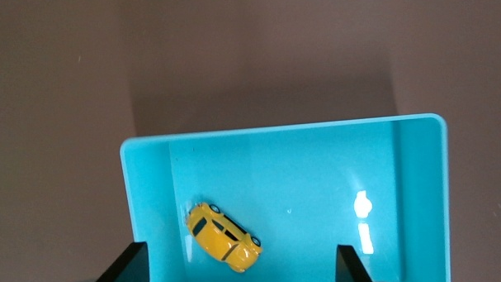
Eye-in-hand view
Along the gripper's pointing direction, the car lies ahead of the fingertips by 0.221 meters.
In the photo, the car is found to the left of the gripper.
